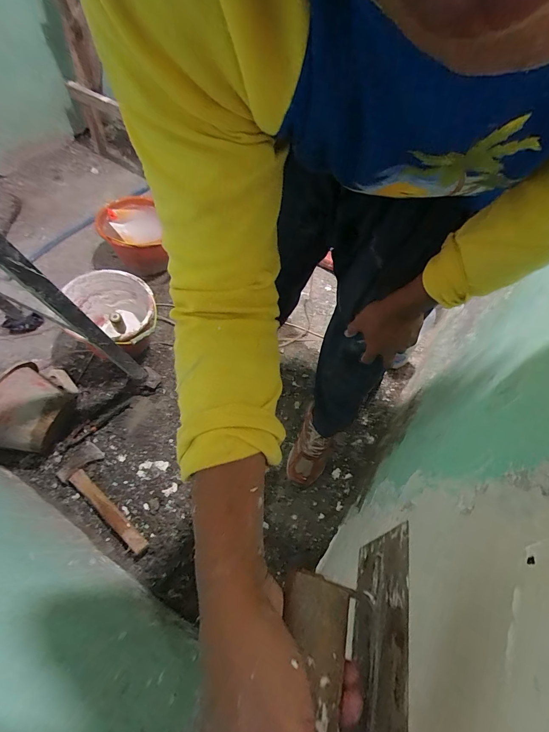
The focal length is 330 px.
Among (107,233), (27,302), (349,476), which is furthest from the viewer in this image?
(107,233)

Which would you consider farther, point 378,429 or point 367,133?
point 378,429

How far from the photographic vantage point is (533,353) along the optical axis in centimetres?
43.7

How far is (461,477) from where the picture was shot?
1.404ft

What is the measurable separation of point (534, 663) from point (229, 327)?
30.4cm

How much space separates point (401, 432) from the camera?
34.27 inches

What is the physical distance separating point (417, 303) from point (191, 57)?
458mm

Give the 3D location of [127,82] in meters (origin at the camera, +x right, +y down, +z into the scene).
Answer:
(-0.079, -0.152, 0.177)

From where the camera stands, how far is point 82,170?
1.607m

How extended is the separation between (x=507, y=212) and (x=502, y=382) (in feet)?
0.799

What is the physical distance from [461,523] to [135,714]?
0.415 metres

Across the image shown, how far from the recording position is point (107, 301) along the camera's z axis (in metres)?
1.120

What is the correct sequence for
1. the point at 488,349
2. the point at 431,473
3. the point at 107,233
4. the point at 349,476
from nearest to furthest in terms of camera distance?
the point at 431,473
the point at 488,349
the point at 349,476
the point at 107,233

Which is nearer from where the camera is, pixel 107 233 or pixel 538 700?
pixel 538 700

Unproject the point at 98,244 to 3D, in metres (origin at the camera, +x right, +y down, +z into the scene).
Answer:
(-0.753, -0.518, 1.416)

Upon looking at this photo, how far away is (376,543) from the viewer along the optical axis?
28.5 cm

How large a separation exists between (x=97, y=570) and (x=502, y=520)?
0.769m

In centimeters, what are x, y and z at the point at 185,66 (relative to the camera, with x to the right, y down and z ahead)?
(-4.4, -14.9, 16.5)

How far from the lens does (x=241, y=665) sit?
182 millimetres

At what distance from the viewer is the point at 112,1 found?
0.151 m

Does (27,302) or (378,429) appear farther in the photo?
(378,429)

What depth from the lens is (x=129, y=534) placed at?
0.835 m

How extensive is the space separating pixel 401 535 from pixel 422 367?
0.951m
